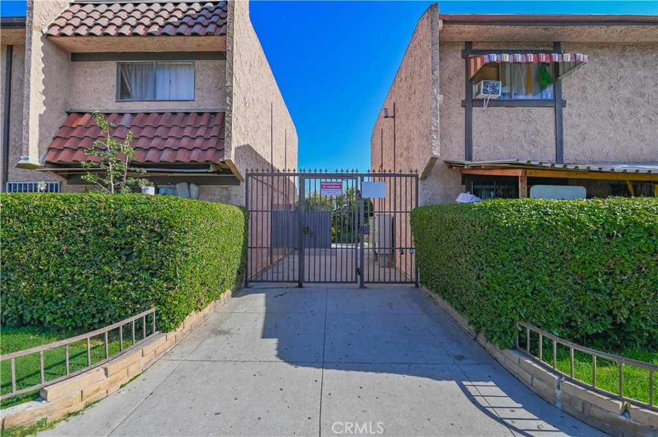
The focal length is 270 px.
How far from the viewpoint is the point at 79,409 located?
2.73m

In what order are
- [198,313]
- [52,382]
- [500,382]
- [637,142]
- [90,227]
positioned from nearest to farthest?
[52,382] < [500,382] < [90,227] < [198,313] < [637,142]

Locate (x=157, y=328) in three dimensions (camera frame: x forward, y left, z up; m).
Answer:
(3.94, 2.55, -1.64)

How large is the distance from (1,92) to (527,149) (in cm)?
1337

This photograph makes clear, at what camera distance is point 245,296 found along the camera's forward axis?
6.09 meters

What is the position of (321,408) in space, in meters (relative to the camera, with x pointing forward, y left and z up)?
(2.79, 0.08, -2.00)

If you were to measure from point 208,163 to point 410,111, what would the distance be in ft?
19.0

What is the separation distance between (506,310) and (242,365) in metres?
3.62

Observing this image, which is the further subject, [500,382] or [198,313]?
[198,313]

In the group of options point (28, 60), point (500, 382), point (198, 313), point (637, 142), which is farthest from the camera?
point (637, 142)

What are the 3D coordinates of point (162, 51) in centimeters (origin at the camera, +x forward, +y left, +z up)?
(683, 428, 429)

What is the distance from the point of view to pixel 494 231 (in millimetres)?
3703

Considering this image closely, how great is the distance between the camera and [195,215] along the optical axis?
13.8ft

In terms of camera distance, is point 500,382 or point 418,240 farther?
point 418,240

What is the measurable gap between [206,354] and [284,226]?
3.96 m

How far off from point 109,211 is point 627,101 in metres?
11.9

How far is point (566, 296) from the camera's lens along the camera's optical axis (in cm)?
351

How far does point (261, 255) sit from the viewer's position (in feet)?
24.8

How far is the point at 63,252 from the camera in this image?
3891mm

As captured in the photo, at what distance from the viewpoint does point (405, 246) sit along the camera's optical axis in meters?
7.93

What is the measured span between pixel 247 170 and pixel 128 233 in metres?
3.47

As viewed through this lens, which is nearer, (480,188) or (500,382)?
(500,382)

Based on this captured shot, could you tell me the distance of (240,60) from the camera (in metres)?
6.51
